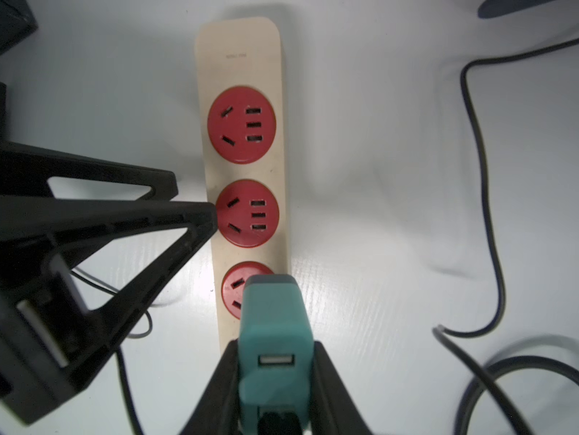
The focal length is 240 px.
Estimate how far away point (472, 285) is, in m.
0.16
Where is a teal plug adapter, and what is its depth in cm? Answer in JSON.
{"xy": [271, 313], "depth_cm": 8.8}
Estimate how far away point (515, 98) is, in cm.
13.9
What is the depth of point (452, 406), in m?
0.18
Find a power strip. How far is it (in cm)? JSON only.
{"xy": [240, 45], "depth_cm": 12.3}
